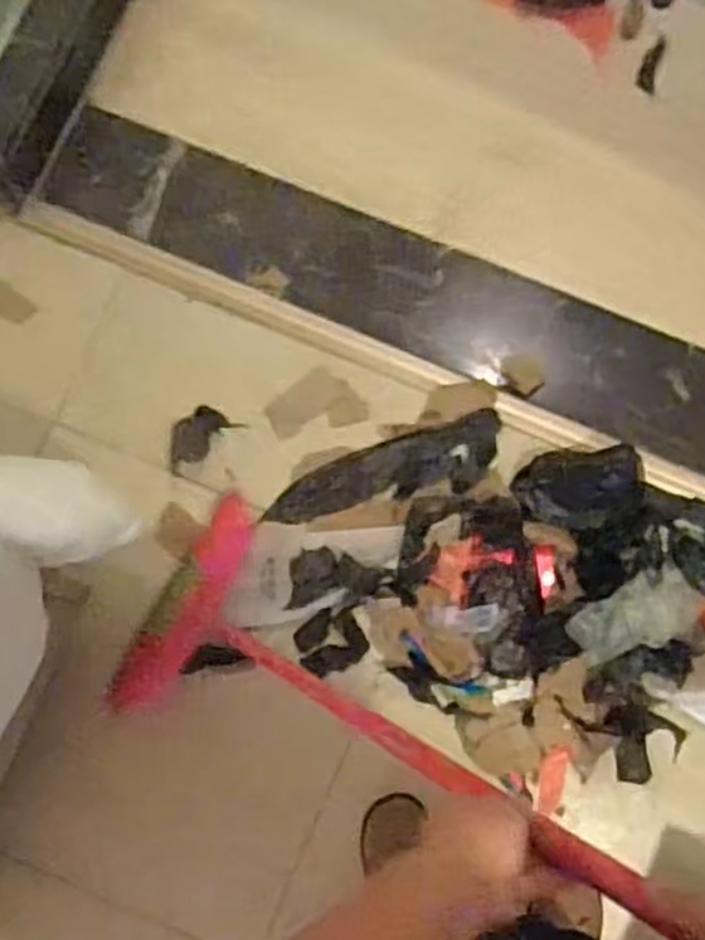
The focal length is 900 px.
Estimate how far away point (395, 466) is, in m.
1.29
